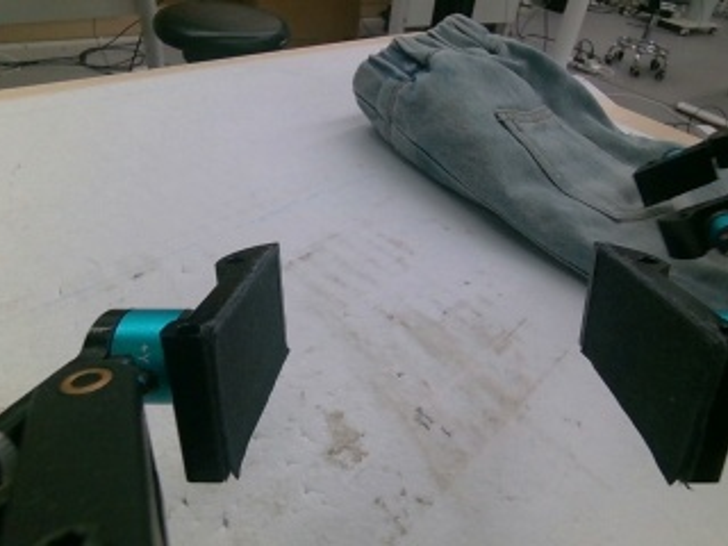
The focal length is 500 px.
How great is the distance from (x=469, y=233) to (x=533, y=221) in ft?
0.116

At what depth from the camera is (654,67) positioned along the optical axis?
297.7cm

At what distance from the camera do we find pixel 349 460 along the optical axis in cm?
16.7

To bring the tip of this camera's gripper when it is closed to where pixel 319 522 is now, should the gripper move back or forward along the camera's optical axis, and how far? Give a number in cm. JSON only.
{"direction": "forward", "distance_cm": 3.8}

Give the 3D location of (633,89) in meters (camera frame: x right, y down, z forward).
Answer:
(1.481, -1.006, 2.612)

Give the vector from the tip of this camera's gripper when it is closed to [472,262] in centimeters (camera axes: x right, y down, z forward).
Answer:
(4.1, -1.3, 14.4)

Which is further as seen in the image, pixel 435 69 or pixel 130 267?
pixel 435 69

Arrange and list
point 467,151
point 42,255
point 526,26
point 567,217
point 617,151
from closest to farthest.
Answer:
point 42,255
point 567,217
point 467,151
point 617,151
point 526,26

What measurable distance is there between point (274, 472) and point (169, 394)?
9.2 cm

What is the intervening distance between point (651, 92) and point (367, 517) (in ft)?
10.302

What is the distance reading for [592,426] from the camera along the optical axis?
0.610 feet

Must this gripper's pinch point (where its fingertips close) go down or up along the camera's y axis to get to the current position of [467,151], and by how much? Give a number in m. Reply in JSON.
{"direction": "up", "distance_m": 0.079}

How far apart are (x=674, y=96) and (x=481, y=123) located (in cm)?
298.4

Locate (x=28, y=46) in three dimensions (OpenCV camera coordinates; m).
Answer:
(-1.363, -0.923, 2.078)

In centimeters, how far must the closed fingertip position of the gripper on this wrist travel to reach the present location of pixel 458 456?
8.3

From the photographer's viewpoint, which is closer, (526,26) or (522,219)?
(522,219)

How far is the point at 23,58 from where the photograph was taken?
1.997 metres

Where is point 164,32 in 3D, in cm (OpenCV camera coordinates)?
(-46.5, -56.4, 118.1)

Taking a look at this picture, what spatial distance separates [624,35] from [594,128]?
3811 mm

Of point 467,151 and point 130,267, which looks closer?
point 130,267

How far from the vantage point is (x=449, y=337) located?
21.4 cm

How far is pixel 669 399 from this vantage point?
0.257 ft

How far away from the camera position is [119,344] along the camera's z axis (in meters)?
0.082

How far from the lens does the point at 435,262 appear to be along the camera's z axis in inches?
9.97

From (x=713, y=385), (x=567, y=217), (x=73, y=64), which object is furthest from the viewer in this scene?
(x=73, y=64)

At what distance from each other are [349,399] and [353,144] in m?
0.210

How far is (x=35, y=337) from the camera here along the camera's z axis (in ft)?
0.631
